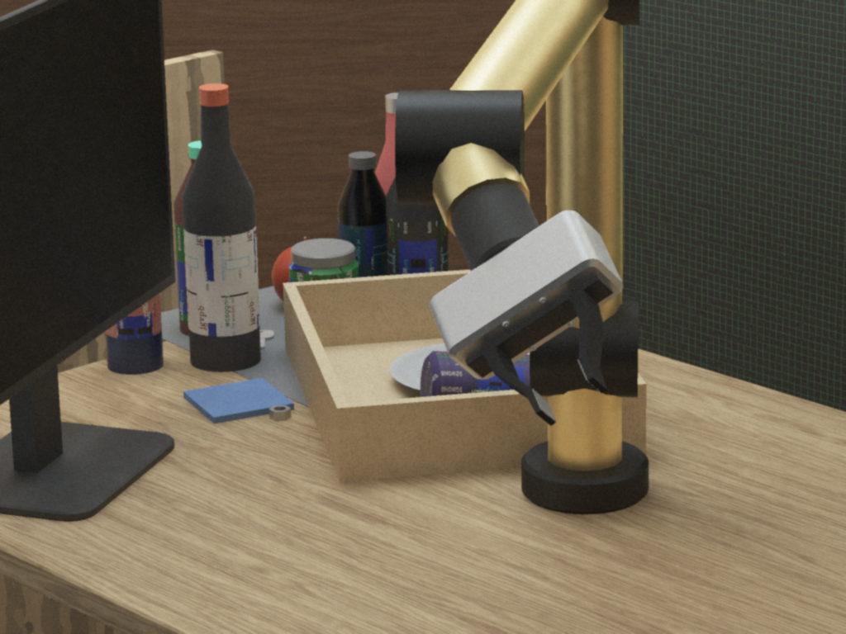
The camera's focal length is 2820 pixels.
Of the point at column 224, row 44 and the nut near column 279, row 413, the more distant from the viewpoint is the point at column 224, row 44.
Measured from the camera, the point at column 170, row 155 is three hundred forty-five centimetres away.
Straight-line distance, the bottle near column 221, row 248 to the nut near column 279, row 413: twenty-one centimetres.
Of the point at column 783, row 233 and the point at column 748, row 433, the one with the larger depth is the point at column 783, row 233.
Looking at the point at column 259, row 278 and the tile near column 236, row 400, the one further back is the point at column 259, row 278.
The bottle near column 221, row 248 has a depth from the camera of two hundred ninety-five centimetres.
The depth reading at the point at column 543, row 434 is two hundred seventy-one centimetres.
